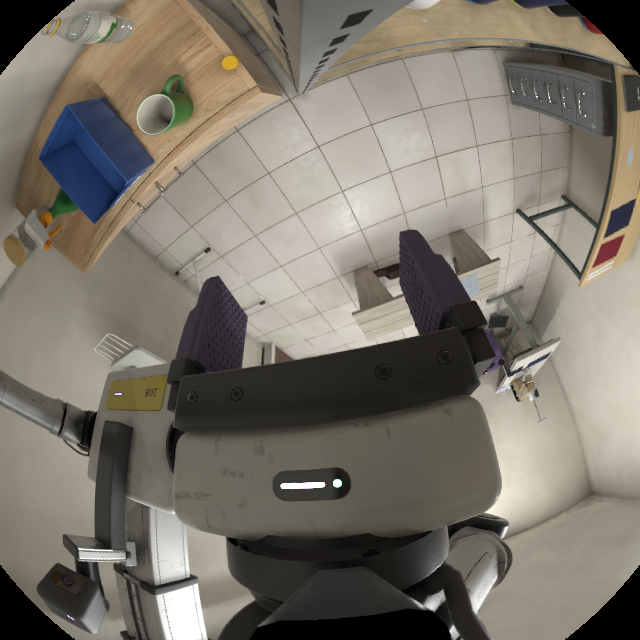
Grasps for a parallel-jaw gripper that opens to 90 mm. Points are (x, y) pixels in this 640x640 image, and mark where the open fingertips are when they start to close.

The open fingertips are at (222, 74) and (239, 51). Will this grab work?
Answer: Yes

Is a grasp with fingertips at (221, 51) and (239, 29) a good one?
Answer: No

